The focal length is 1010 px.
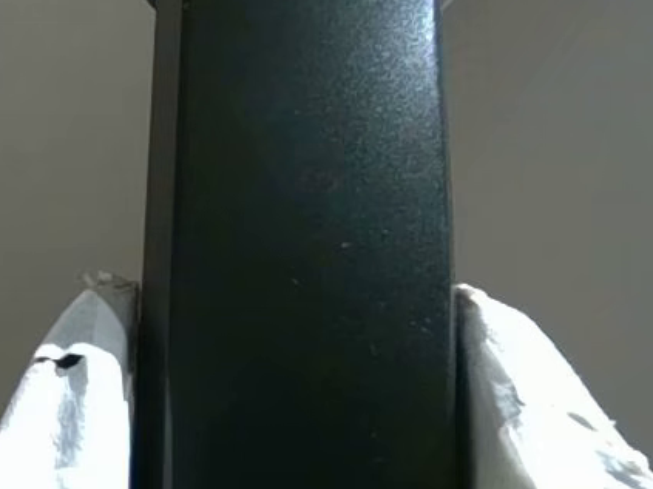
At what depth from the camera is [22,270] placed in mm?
857

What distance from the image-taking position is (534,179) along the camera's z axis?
1071 mm

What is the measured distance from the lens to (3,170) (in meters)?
0.73

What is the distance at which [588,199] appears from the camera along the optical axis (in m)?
1.06

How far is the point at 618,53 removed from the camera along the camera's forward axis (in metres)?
1.10

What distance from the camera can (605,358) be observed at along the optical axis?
1017 millimetres

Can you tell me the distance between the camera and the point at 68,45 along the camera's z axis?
70.0 centimetres

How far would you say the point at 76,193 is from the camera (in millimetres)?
845
